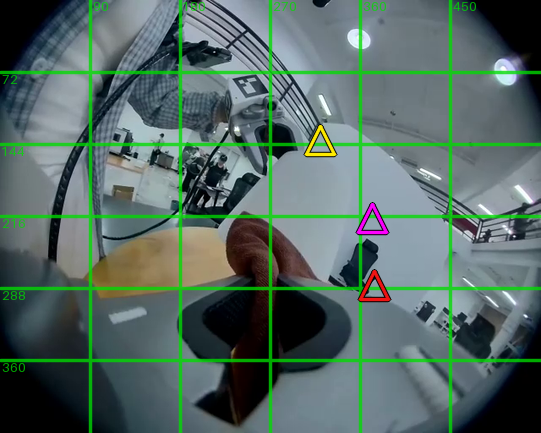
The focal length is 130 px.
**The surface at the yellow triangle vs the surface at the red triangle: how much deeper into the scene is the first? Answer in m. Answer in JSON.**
{"result_m": 1.33}

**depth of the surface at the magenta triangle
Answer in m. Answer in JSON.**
{"result_m": 2.03}

